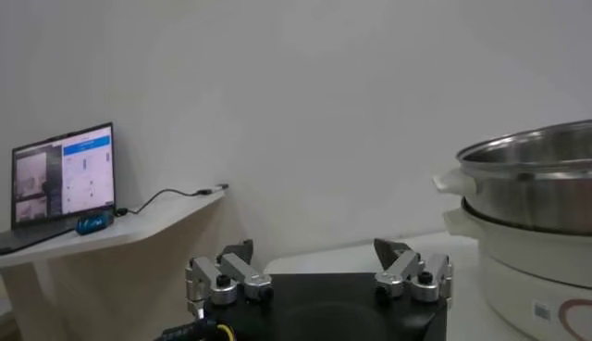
In the depth comparison of the surface at (143, 30) and the surface at (467, 190), the closer one is the surface at (467, 190).
The surface at (72, 165) has a depth from the camera of 823 millimetres.
Relative to the surface at (491, 267), the surface at (266, 152) is further back by 385 millimetres.
The direct distance between the surface at (467, 190) and the surface at (143, 30) works out to 827 millimetres.
The surface at (511, 237) lies at roughly 337 millimetres from the camera.
From the look of it, the surface at (155, 183) is 841 millimetres from the camera.
